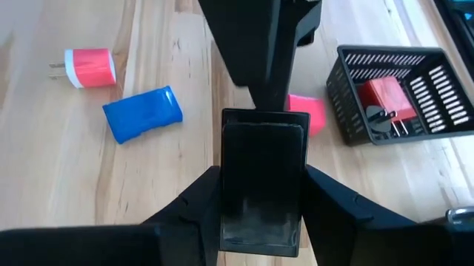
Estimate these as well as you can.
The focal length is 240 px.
Side to side, the width of the blue rectangular block at <147, 111> is about 3 cm.
Measured point to point, the blue rectangular block at <147, 111> and the red plug block at <304, 104> are 15 cm apart.
The camera is separated from the red plug block at <304, 104> by 24 cm.
